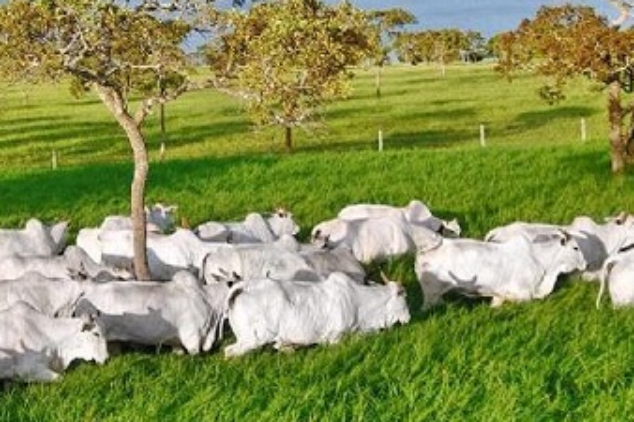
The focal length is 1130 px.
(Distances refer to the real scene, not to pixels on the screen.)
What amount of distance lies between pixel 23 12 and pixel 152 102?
2485 mm

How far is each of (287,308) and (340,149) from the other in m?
35.1

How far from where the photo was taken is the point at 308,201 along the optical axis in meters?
25.8

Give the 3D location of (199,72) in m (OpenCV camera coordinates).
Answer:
(-1.93, -2.29, 18.49)

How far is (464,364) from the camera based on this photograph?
1393 cm

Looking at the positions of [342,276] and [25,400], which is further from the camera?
[342,276]

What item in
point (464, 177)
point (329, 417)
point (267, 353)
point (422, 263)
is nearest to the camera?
point (329, 417)

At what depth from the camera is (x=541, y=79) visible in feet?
253

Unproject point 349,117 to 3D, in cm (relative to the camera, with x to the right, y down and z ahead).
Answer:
(174, -503, 6081)

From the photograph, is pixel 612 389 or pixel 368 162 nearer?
pixel 612 389

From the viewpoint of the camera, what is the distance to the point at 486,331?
15474mm

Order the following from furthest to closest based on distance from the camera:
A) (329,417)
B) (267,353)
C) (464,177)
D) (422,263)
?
(464,177), (422,263), (267,353), (329,417)

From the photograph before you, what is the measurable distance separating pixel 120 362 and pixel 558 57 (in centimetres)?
1499

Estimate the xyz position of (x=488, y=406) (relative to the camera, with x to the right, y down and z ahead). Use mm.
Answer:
(1813, 2072, 12357)

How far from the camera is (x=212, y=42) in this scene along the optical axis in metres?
18.5

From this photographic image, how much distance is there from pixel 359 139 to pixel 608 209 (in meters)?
28.8

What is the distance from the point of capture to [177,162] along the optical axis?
3270 cm

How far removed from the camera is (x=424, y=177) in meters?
28.5

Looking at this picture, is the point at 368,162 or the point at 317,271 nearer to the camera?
the point at 317,271

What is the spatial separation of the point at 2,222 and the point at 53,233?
2963mm

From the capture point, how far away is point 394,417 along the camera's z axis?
12261 millimetres

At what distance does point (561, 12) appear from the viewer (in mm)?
26493

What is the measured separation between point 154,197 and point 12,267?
868 centimetres
